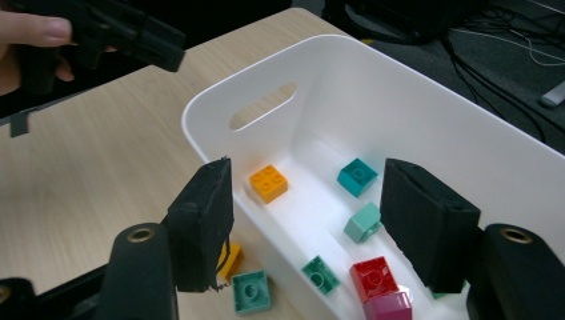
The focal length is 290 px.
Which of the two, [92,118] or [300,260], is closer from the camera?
[300,260]

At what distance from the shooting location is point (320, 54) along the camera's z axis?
0.933 ft

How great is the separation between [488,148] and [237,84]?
0.681 feet

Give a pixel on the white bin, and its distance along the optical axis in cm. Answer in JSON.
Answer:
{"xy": [427, 114], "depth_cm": 25.3}

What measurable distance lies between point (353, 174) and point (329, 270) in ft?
0.360

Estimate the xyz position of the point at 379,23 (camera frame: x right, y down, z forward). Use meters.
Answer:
(0.603, -0.845, 1.785)

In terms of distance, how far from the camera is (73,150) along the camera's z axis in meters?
0.381

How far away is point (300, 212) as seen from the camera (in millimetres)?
321

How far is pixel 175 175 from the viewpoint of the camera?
357 mm

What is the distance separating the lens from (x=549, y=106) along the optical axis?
1378 millimetres

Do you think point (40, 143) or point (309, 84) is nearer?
point (309, 84)

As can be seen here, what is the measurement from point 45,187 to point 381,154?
399 mm

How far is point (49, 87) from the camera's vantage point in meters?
0.267

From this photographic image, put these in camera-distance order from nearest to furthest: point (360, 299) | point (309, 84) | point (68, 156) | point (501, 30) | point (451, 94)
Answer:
point (451, 94) → point (360, 299) → point (309, 84) → point (68, 156) → point (501, 30)

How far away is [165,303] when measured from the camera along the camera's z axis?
0.159ft

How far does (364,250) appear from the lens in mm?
297

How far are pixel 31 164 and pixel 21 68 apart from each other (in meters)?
0.167

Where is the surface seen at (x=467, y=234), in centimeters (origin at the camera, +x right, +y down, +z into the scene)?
(4.4, 1.8, 6.8)
